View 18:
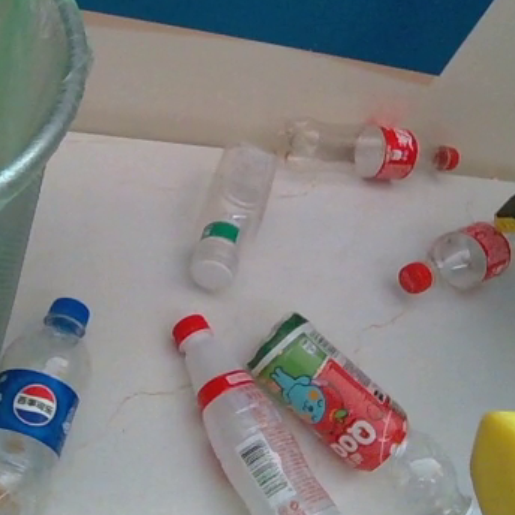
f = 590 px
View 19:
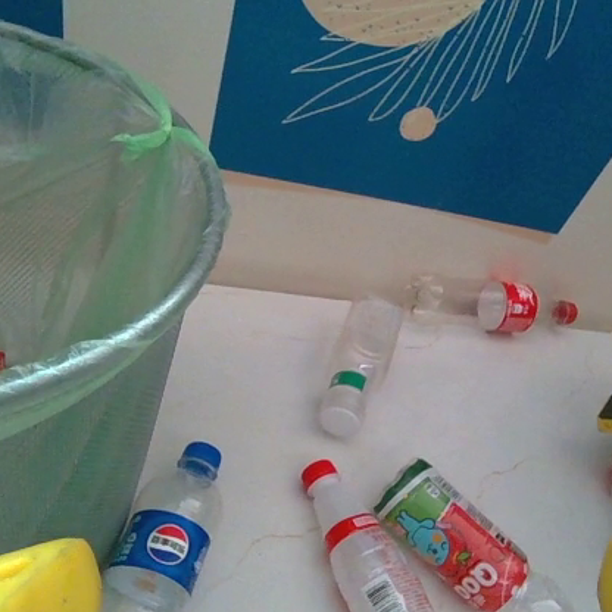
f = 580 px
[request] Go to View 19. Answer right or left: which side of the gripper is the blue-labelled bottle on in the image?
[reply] Left.
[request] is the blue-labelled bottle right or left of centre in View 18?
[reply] Left.
